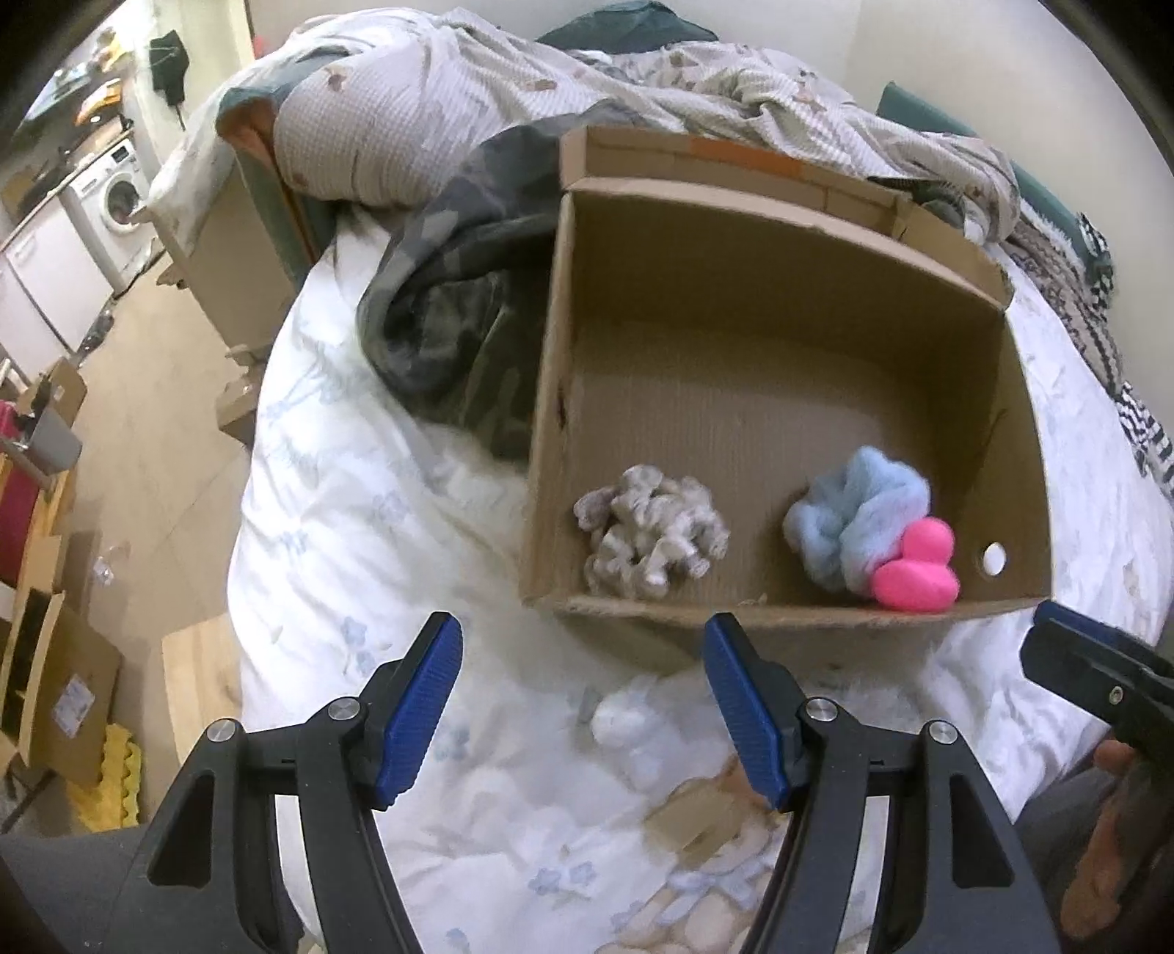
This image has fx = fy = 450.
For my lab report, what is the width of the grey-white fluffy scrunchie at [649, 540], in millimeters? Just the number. 74
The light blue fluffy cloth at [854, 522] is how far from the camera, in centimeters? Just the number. 19.2
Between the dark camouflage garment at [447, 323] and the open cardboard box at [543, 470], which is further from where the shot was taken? dark camouflage garment
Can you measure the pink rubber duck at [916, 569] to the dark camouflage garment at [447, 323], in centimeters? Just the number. 28.0
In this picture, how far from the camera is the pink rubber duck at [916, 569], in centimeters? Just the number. 15.5
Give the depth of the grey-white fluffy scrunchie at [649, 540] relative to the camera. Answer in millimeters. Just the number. 211
